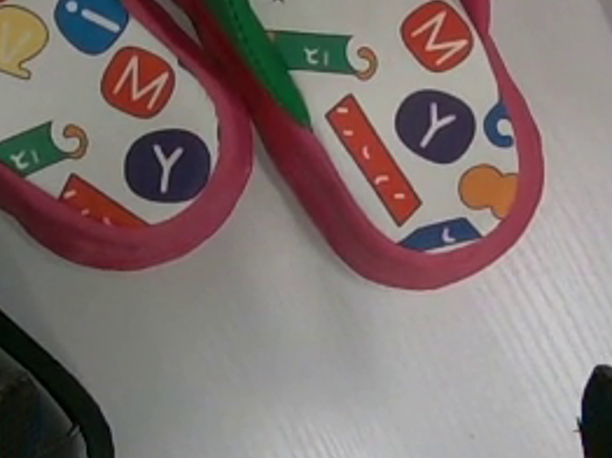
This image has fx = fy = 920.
Query: Estimate how far from the lens the surface at 286,424 is.
Result: 0.330 m.
Query: Of the two, the surface at 477,262 and the surface at 29,419, which is closest to the camera?
Result: The surface at 29,419.
Query: What's the depth to the surface at 454,183?
Result: 0.303 m.
Query: How far is the surface at 451,358 from me, looking through this camera?
Result: 0.338 m.
Query: What's the length of the vector from the surface at 451,358 to the surface at 12,302?
Result: 0.160 m.
Query: Work out how far the surface at 12,302 is from the camera's viewpoint.
Result: 0.322 m.
